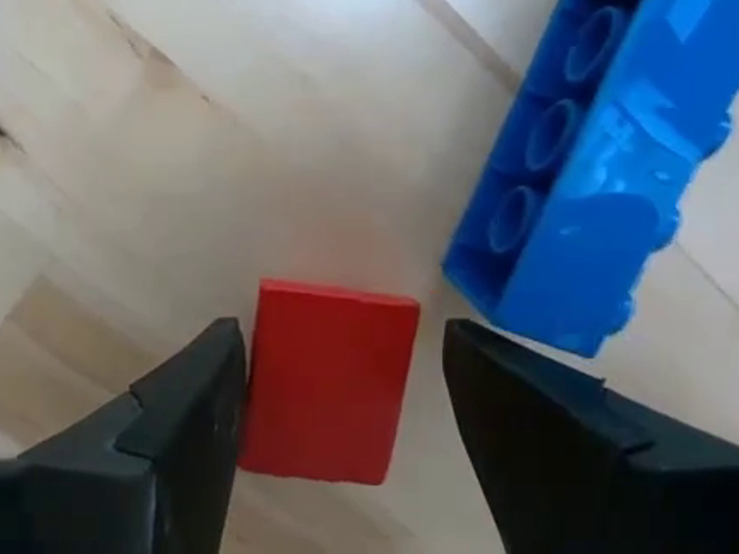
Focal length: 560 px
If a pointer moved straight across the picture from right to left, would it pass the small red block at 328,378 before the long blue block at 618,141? no
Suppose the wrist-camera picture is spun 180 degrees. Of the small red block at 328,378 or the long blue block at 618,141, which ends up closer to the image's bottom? the long blue block
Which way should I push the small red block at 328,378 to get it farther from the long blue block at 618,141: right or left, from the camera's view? left
